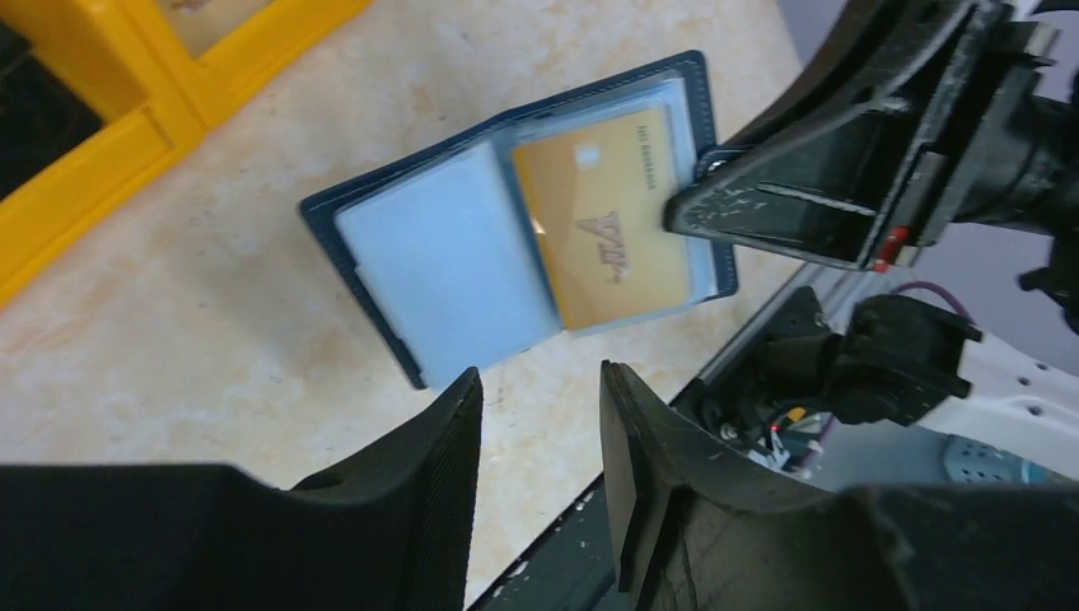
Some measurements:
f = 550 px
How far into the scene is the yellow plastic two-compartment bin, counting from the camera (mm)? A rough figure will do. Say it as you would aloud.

two hundred thirteen millimetres

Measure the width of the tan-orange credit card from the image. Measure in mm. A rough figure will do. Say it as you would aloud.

fifty millimetres

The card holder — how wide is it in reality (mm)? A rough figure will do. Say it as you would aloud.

ninety-one millimetres

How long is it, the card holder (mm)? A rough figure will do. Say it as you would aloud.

one hundred thirty-six millimetres

